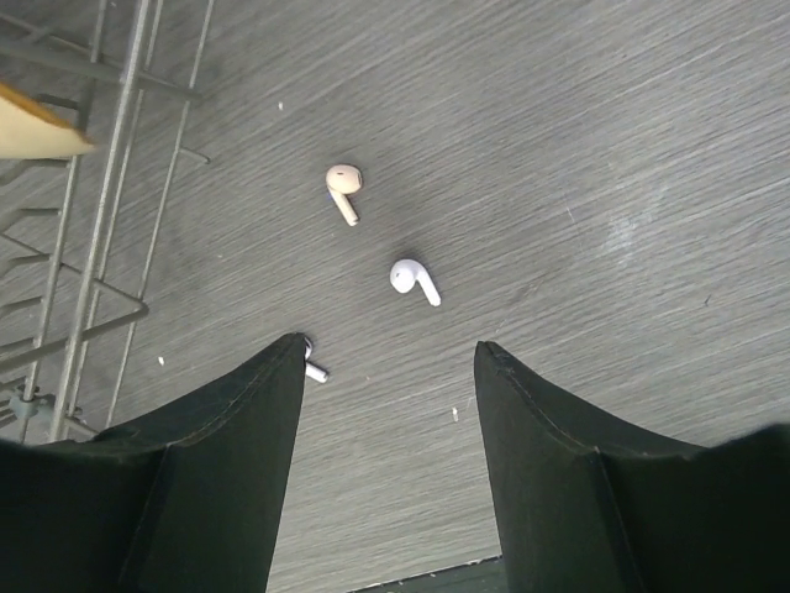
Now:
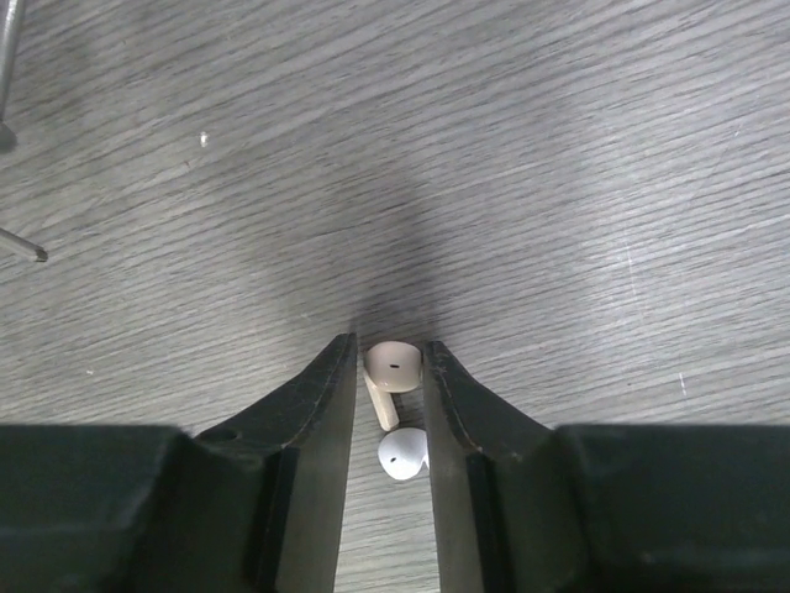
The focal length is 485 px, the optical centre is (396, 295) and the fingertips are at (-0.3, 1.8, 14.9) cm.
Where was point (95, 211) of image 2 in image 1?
[223, 155]
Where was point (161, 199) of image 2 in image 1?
[258, 143]
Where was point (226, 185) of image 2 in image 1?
[294, 129]
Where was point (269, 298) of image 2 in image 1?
[320, 193]
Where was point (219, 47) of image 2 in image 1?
[286, 55]
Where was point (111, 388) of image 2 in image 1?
[232, 265]
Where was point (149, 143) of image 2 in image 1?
[252, 112]
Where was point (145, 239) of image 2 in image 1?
[250, 167]
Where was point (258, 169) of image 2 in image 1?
[311, 118]
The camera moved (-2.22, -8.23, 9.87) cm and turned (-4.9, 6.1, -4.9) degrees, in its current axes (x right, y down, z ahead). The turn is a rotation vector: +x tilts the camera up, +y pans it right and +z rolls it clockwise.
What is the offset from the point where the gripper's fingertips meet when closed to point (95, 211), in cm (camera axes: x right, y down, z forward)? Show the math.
Match in image 1: (223, 155)
Lens distortion: small
Corrected for the turn = (223, 155) rotated by (4.9, -6.1, 4.9) degrees = (171, 83)
Disparity in y = 83 - 211 = -128 px
Pixels from centre = 83 - 295 = -212 px
Depth = (focal length * move down - pixels from centre * move ahead) / disparity = (485 * (-8.23) - (-212) * 9.87) / (-128) = (-3991.55 - (-2092.44)) / (-128) = -1899.11 / (-128) = 14.8 cm
Right of the camera = (x - centre x) * depth / focal length = (95 - 396) * 14.8 / 485 = -9.2 cm
Down from the camera = (y - centre y) * depth / focal length = (211 - 295) * 14.8 / 485 = -2.6 cm
Offset = (right, down, depth) - fingertips = (-9.2, -2.6, 14.8) - (-0.3, 1.8, 14.9) = (-8.9, -4.4, -0.1) cm
Between the fingers? no
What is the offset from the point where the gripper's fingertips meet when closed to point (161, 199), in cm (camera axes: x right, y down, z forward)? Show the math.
Match in image 1: (258, 143)
Lens distortion: small
Corrected for the turn = (258, 143) rotated by (4.9, -6.1, 4.9) degrees = (211, 75)
Disparity in y = 75 - 199 = -124 px
Pixels from centre = 75 - 295 = -220 px
Depth = (focal length * move down - pixels from centre * move ahead) / disparity = (485 * (-8.23) - (-220) * 9.87) / (-124) = (-3991.55 - (-2171.4)) / (-124) = -1820.15 / (-124) = 14.7 cm
Right of the camera = (x - centre x) * depth / focal length = (161 - 396) * 14.7 / 485 = -7.1 cm
Down from the camera = (y - centre y) * depth / focal length = (199 - 295) * 14.7 / 485 = -2.9 cm
Offset = (right, down, depth) - fingertips = (-7.1, -2.9, 14.7) - (-0.3, 1.8, 14.9) = (-6.8, -4.7, -0.2) cm
Between the fingers? no
